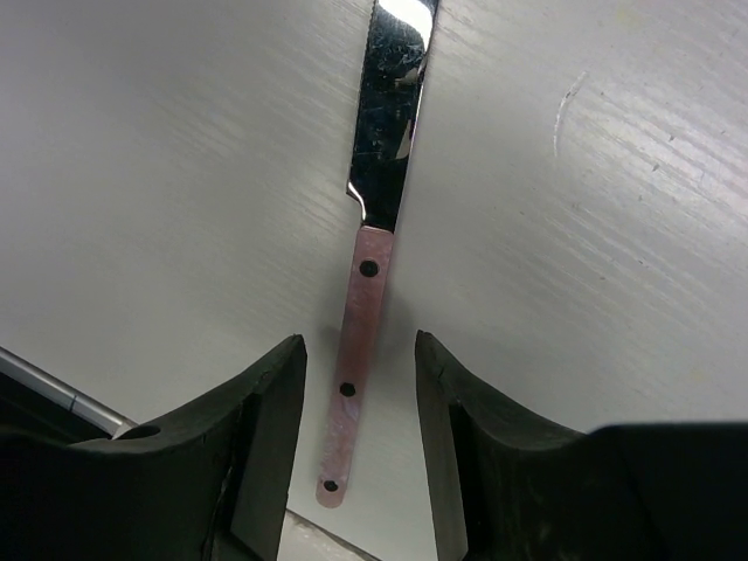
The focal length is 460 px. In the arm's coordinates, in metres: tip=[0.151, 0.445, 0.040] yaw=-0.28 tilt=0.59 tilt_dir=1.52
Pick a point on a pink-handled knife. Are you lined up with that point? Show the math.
Pink-handled knife: pixel (362, 314)
Where the gripper would land: (364, 334)
Gap right in the picture ≈ 0.000 m
Gap up in the picture ≈ 0.007 m
Picture right, in the arm's axes = (cos(yaw), sin(yaw)) = (cos(-0.28), sin(-0.28)) = (0.961, -0.276)
Picture up, in the arm's axes = (-sin(yaw), cos(yaw)) = (0.276, 0.961)
Move = gap right * picture right + gap up * picture up = 0.000 * (0.961, -0.276) + 0.007 * (0.276, 0.961) = (0.002, 0.007) m
Target = tip + move = (0.151, 0.445) + (0.002, 0.007) = (0.153, 0.452) m
Distance to move = sqrt(0.002^2 + 0.007^2) = 0.007 m
Lined up (within 0.02 m)? 0.007 < 0.02, so yes
